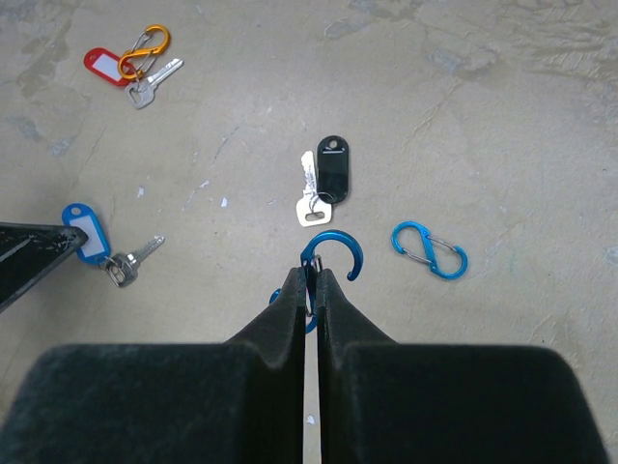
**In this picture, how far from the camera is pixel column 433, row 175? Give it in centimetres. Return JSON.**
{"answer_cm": 25.4}

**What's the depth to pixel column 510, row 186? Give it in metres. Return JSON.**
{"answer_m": 0.244}

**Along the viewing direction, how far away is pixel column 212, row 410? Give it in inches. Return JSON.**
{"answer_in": 1.2}

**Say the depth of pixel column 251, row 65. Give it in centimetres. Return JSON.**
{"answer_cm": 28.5}

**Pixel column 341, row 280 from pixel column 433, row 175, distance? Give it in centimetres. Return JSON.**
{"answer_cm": 9.4}

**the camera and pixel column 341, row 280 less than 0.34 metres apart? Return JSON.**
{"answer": true}

